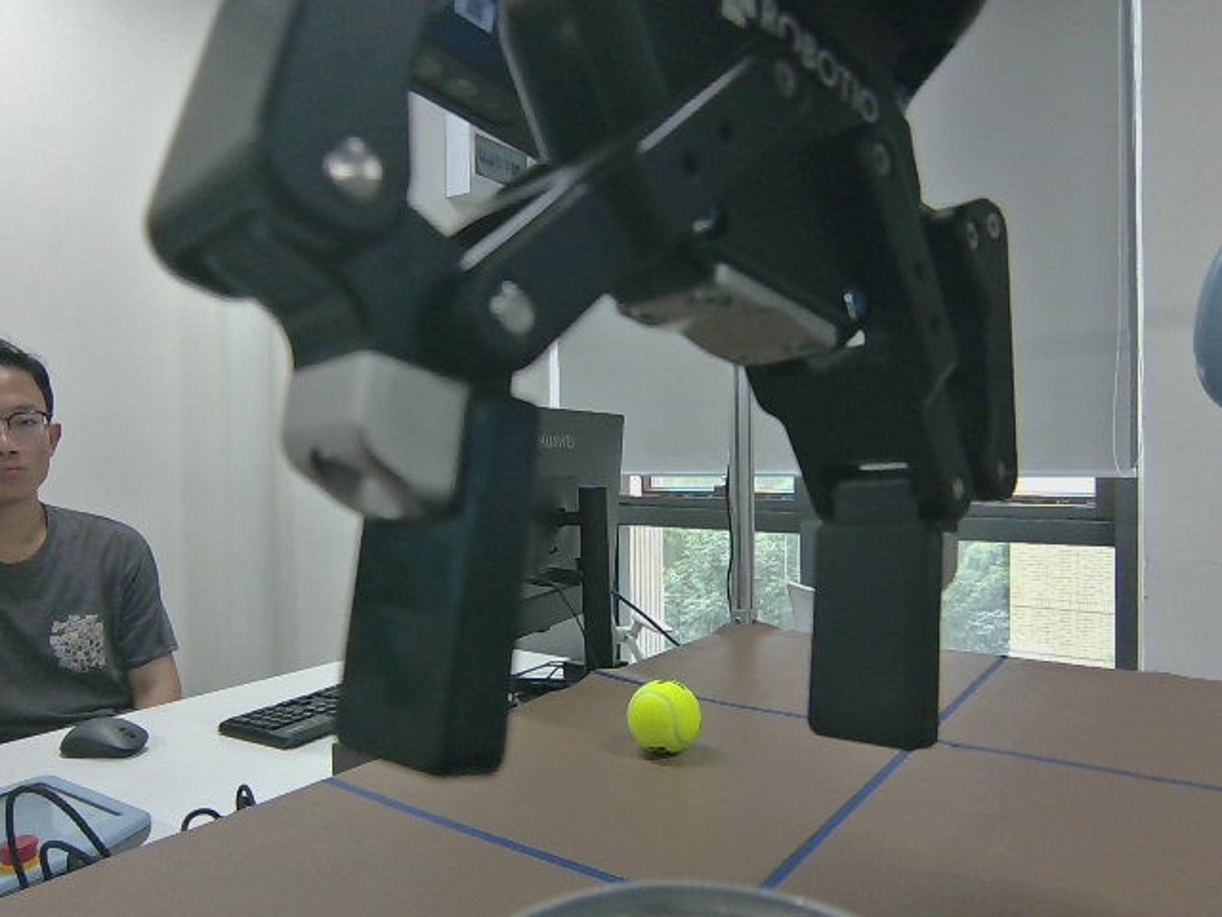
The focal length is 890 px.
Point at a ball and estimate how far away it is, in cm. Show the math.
Location: (663, 707)
Edges: (627, 717), (699, 717)
Size in pixels = 699 - 627 = 72 px
Physical size ~ 6.8 cm
Depth = focal length * physical size / size in pixels = 890 * 6.8 / 72 = 84.1 cm
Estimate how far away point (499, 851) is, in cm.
63.7
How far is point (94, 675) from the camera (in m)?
1.460
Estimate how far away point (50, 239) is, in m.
2.183
